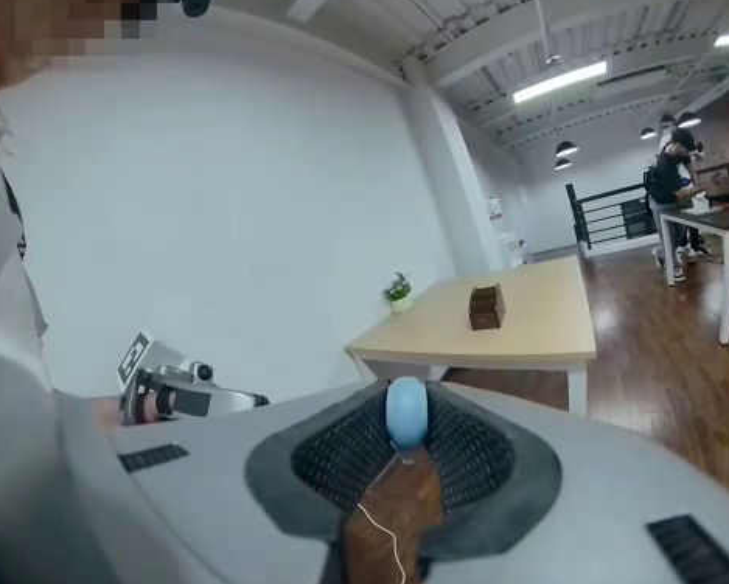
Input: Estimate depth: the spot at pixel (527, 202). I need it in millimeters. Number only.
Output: 4464
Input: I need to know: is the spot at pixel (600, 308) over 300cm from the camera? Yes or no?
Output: no
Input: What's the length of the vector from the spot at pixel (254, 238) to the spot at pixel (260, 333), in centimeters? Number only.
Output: 36.9
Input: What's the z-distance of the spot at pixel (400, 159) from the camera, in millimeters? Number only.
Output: 1619
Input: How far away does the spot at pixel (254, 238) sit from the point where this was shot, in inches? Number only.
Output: 36.1
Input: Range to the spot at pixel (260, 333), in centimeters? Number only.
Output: 90.1
